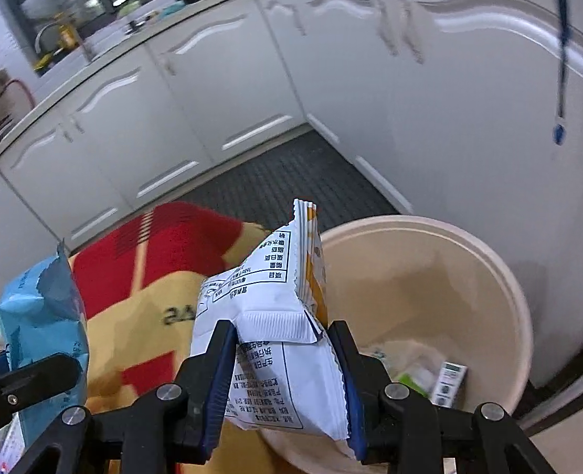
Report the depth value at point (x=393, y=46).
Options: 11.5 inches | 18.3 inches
18.3 inches
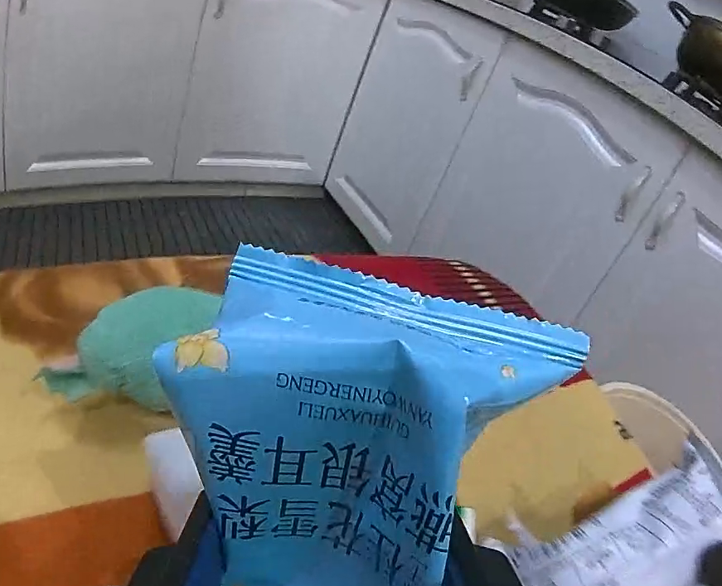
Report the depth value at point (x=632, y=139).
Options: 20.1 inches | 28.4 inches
28.4 inches
